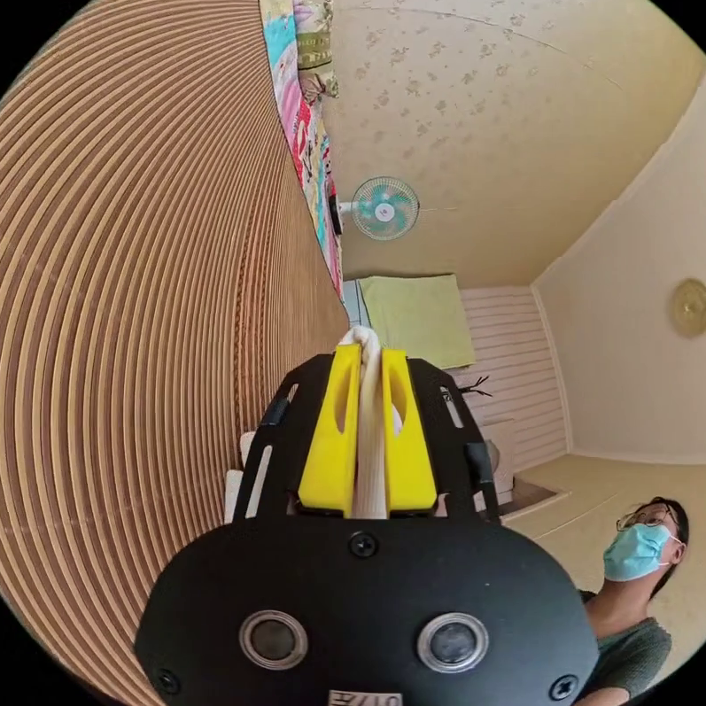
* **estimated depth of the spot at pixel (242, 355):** 0.265 m
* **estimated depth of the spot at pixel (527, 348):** 2.728 m
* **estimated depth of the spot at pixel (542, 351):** 2.713 m
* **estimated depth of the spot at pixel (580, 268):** 2.014 m
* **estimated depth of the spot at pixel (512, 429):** 2.478 m
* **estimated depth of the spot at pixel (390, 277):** 2.546 m
